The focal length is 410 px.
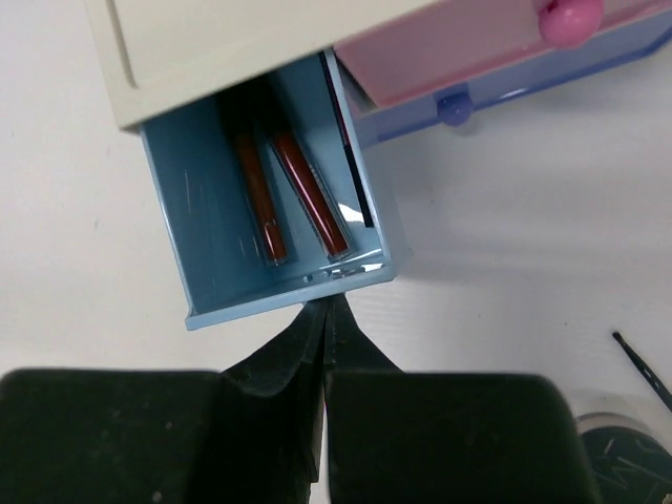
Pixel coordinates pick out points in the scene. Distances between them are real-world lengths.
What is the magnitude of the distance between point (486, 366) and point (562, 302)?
2.46 inches

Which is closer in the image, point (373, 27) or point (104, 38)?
point (373, 27)

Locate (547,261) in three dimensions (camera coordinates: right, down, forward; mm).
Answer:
(126, 8, 255)

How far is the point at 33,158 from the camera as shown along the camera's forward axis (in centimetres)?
35.3

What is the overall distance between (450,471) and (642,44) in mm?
272

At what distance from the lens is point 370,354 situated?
89 millimetres

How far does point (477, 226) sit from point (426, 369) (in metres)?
0.101

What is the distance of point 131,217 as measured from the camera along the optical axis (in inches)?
13.04

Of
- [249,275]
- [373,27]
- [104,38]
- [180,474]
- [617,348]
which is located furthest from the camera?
[617,348]

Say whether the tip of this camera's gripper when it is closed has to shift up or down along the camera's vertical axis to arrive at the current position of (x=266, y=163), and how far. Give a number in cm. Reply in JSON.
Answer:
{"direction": "up", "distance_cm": 6.1}

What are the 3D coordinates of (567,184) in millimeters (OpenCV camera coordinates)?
(136, -39, 250)

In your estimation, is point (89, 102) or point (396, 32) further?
point (89, 102)

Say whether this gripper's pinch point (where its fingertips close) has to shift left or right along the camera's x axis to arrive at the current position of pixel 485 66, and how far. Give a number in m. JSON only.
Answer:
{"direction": "right", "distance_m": 0.066}

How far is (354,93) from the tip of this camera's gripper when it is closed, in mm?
76

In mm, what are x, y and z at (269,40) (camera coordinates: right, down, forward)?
(-23, -64, 126)

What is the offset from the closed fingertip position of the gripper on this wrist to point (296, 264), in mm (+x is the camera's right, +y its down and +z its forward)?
(-18, -12, 52)

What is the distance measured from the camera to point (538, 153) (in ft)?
0.830

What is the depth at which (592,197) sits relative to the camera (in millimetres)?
247

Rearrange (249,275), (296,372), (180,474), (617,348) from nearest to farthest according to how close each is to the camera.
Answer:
(180,474)
(296,372)
(249,275)
(617,348)

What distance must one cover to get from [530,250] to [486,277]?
3.2 centimetres

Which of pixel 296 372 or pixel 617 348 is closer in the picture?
pixel 296 372

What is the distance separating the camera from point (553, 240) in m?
0.254

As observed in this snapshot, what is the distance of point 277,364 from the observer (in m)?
0.082

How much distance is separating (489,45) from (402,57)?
3.9cm

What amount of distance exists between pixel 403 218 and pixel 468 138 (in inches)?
2.60

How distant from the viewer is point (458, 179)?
0.266 m

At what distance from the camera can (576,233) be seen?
9.84 inches
